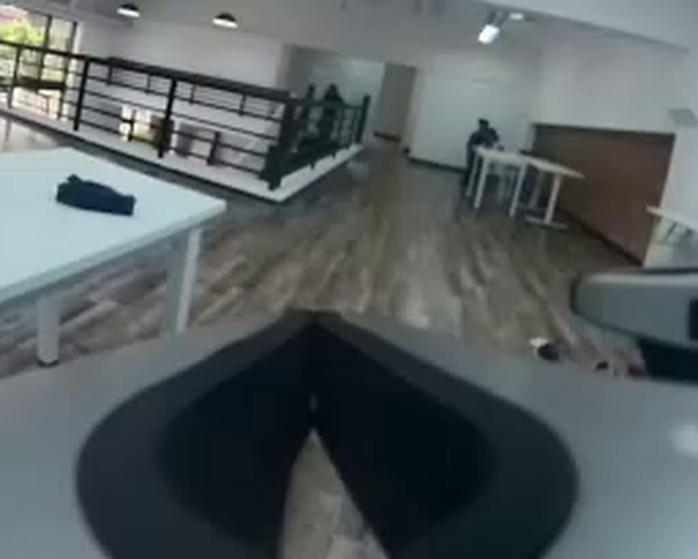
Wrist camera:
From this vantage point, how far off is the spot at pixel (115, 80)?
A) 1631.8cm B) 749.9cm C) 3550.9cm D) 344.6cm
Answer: D
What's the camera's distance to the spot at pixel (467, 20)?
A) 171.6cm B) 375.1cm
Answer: B
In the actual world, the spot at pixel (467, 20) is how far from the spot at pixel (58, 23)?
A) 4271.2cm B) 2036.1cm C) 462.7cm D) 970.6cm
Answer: C
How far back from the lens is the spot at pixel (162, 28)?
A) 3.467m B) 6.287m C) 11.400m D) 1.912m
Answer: A
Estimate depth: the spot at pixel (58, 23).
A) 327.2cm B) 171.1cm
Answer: A
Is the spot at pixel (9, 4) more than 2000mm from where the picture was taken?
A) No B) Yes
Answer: B
